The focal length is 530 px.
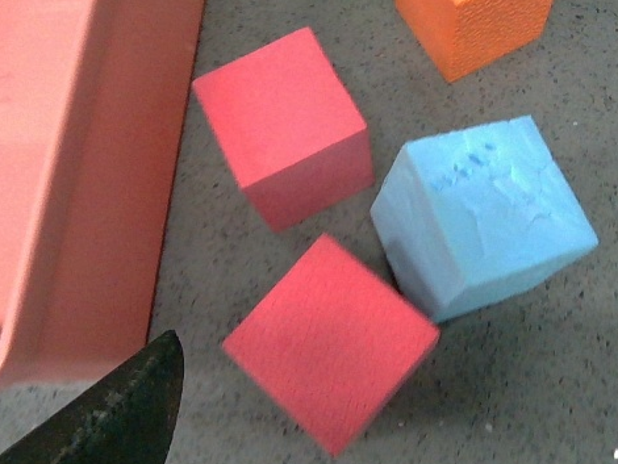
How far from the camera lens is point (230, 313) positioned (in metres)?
0.260

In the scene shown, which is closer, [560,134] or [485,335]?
[485,335]

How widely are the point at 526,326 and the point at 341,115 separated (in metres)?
0.127

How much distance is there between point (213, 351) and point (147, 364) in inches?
6.76

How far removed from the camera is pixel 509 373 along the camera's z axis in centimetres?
22.7

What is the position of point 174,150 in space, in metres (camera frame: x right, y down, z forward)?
(-0.071, -0.043, 0.288)

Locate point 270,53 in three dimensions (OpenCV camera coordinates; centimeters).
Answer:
(-1.7, -7.9, 23.9)

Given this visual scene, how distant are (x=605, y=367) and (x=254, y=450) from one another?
6.36 inches

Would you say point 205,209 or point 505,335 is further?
point 205,209

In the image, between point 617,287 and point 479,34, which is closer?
point 617,287

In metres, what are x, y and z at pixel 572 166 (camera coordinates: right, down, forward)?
(0.133, -0.033, 0.257)

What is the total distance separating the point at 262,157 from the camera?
22.0 centimetres

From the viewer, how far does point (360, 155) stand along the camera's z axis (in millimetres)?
235

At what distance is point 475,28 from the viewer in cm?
25.1

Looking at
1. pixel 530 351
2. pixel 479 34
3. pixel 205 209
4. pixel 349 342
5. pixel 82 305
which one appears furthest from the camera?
pixel 205 209

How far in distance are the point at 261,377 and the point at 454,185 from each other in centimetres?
9.9

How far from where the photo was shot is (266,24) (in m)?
0.322

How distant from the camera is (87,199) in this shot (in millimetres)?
209

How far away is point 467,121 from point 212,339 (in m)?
0.172

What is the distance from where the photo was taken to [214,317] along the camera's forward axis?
26.1 cm

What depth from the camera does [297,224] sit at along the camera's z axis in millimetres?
270

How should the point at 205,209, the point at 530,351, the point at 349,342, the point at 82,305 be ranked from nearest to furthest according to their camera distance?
the point at 349,342 → the point at 82,305 → the point at 530,351 → the point at 205,209
